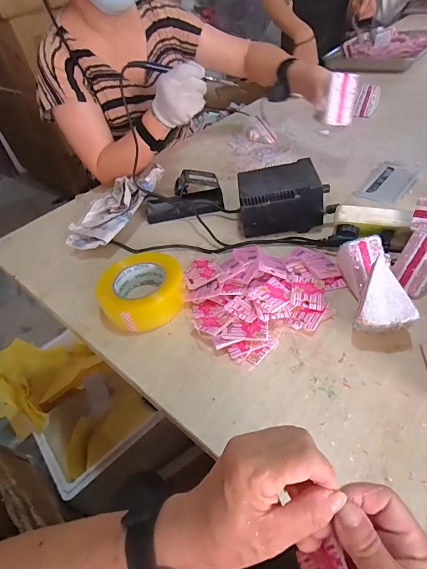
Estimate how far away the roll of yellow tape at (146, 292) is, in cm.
51.7
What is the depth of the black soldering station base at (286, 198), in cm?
63.0
